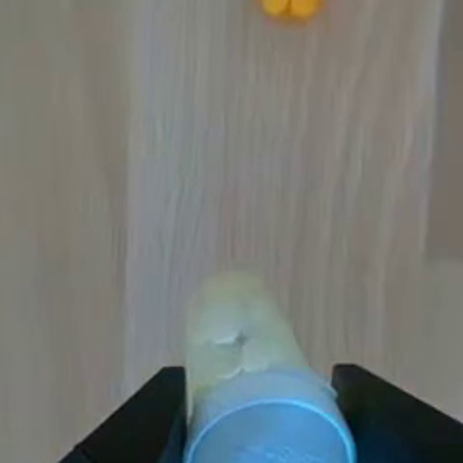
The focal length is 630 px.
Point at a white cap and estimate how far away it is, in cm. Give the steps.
Location: (271, 444)
Opposite edges: (186, 457), (354, 457)
Size in the image = 354 - 186 = 168 px
Physical size ~ 2.4 cm
Depth = focal length * physical size / size in the image = 630 * 2.4 / 168 = 9.0 cm
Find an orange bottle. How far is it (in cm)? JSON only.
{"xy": [298, 4], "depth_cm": 16.9}
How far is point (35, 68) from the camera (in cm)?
18.8
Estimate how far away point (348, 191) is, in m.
0.181
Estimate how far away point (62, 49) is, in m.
0.186
